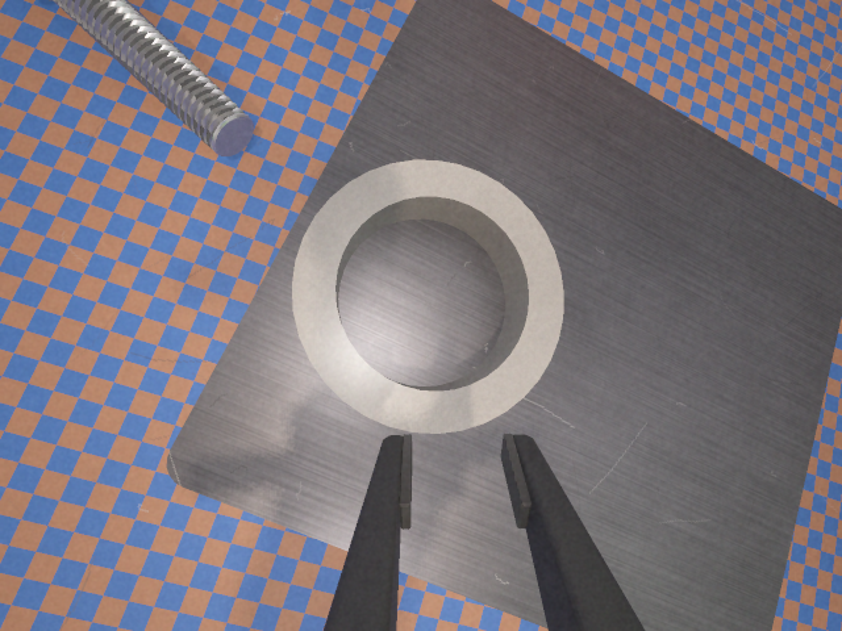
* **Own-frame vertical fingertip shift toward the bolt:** Up
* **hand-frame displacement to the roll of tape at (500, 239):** Right by 25mm, up by 21mm, forward by 92mm
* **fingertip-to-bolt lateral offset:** Left by 102mm
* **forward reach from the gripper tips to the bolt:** 100mm
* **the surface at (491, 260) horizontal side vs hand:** Right
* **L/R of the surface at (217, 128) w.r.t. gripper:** Left
